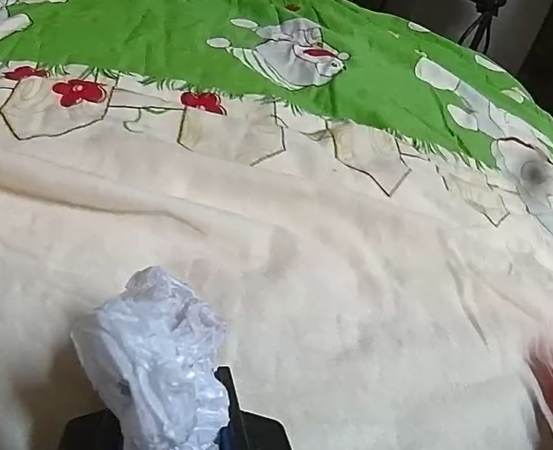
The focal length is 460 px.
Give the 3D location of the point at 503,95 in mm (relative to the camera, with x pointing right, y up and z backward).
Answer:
(320, 179, -562)

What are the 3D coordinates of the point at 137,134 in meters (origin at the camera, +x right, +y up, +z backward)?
(-0.062, 0.042, -0.200)

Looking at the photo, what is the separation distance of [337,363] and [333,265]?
44 mm

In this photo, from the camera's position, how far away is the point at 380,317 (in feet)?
0.551

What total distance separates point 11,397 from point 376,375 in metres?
0.114

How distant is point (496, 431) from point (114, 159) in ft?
0.611

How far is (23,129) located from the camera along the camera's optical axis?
18.1 cm

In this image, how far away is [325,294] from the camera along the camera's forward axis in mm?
166

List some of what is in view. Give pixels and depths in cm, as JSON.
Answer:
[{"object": "crumpled white plastic bag", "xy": [163, 378], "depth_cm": 6.9}]

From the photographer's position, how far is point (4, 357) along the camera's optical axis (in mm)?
107

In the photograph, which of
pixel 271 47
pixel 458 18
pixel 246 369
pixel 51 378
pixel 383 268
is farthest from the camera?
pixel 458 18

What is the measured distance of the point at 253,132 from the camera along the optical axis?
0.770 ft

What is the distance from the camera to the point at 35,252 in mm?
137

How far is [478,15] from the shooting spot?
5.248 feet

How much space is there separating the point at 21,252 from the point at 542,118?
26.69 inches

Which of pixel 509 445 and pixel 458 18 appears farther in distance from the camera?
pixel 458 18

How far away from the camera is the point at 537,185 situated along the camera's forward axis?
13.97 inches
